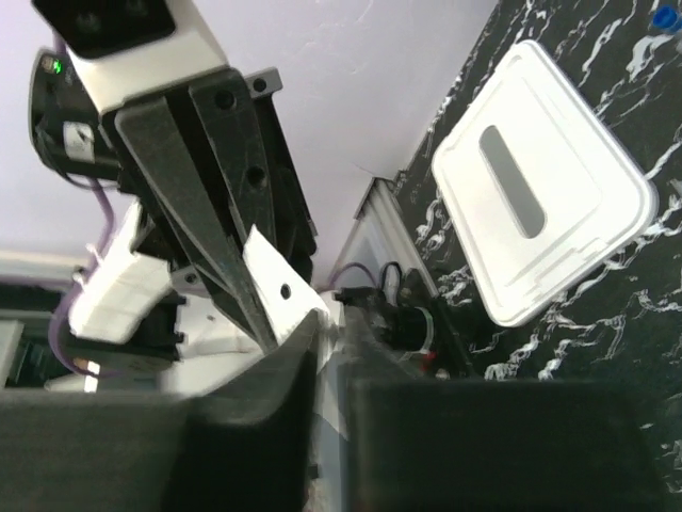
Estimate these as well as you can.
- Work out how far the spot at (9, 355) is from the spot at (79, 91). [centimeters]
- 308.4 cm.
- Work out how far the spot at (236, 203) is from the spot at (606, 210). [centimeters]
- 36.5 cm.
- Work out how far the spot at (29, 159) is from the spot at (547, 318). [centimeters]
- 72.6 cm.
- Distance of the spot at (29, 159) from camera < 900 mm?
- Yes.
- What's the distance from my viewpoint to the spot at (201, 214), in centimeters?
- 18.8 cm.
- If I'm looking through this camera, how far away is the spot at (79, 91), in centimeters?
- 24.7 cm.
